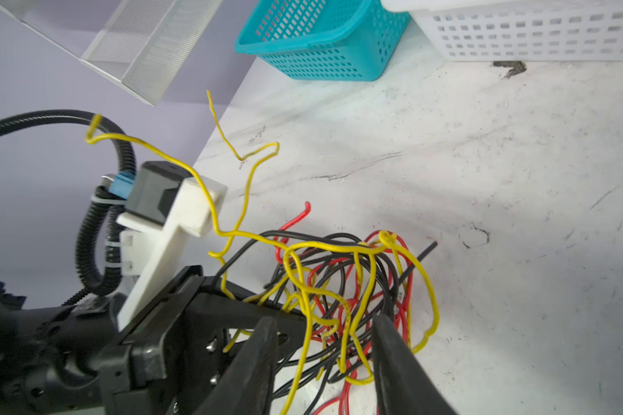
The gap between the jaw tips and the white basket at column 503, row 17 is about 0.24 m.
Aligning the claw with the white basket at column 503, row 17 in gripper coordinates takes 0.14 m right and 0.11 m up.
